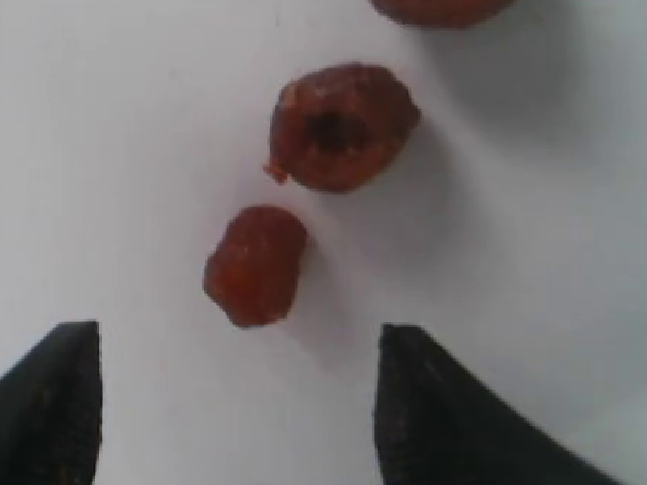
If the end effector should aim straight at the white tray near (24, 96), what in-plane move is needed in metres? Digits only. Positive means right and down. [-0.051, -0.031]
What's the distance to the white tray near (24, 96) from the camera position in metres? Digits only. 0.169
